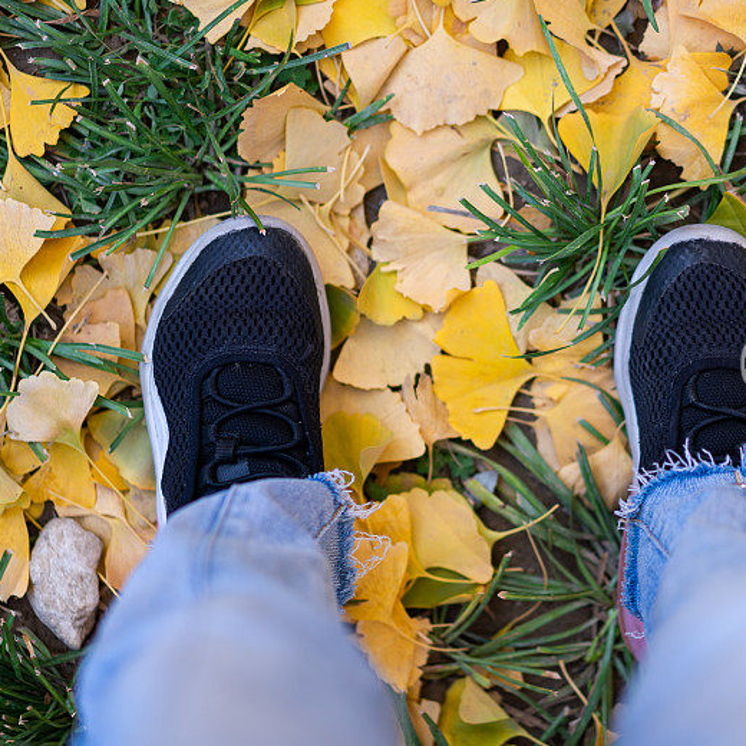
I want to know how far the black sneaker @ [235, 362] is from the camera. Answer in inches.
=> 23.4 in
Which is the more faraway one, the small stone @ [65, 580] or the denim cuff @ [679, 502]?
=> the small stone
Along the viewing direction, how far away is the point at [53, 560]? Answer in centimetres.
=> 60.6 cm
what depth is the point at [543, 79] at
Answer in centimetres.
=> 58.7 cm
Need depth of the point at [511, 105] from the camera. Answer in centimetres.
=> 59.0 cm
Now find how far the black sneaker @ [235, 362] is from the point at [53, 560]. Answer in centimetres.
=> 17.0 cm
